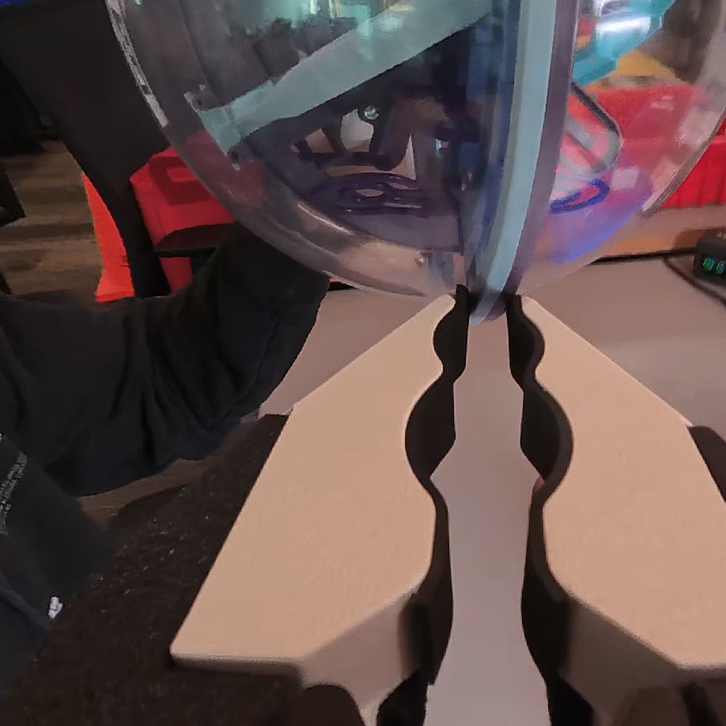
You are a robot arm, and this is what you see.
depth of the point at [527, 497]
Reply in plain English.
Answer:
54.3 centimetres.
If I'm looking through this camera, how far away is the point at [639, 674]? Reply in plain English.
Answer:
Looks like 6.2 centimetres.
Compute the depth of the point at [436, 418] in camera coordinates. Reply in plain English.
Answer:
It's about 9.9 centimetres away.
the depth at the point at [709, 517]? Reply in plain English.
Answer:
Somewhere near 7.2 centimetres.
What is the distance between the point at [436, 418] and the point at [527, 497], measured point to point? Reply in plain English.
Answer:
Straight line: 47.7 centimetres.
